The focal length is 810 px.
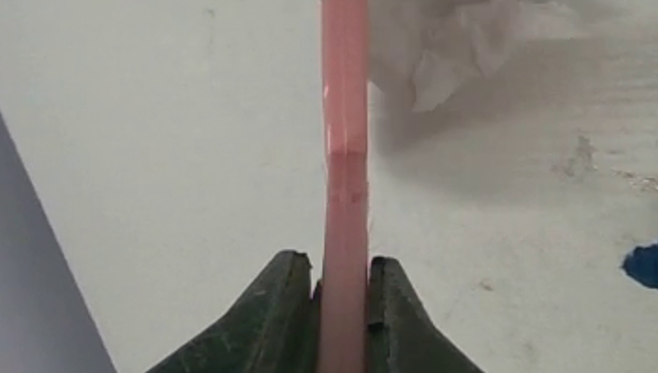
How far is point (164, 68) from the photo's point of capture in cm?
37.5

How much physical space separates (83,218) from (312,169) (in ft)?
0.623

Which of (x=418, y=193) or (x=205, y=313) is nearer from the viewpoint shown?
(x=418, y=193)

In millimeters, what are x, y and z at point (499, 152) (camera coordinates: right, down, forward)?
(61, -12, 286)

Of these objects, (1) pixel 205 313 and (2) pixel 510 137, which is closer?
(2) pixel 510 137

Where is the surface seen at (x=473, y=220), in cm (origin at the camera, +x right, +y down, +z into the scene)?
(5.5, 1.3, 30.7)

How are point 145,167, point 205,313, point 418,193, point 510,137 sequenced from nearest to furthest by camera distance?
point 510,137 < point 418,193 < point 145,167 < point 205,313

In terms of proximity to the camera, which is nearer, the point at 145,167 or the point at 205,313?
the point at 145,167

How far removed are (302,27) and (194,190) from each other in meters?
0.122

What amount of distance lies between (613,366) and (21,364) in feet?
1.278

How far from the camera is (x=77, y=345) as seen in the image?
1.856ft

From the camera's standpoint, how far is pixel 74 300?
0.562 m

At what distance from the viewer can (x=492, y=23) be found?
0.265 meters

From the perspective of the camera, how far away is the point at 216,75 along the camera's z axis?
0.357 metres

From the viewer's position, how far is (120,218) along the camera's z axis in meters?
0.454

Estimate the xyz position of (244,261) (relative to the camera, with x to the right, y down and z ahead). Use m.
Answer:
(-0.041, 0.037, 0.404)

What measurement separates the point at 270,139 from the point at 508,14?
0.427ft

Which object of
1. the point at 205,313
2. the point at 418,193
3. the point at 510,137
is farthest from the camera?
the point at 205,313

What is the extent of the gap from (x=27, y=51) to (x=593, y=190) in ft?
1.007

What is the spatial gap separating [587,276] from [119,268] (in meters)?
0.290

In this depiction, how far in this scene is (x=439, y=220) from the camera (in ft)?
1.042

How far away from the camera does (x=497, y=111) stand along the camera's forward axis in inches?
11.01

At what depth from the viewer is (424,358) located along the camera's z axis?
92mm
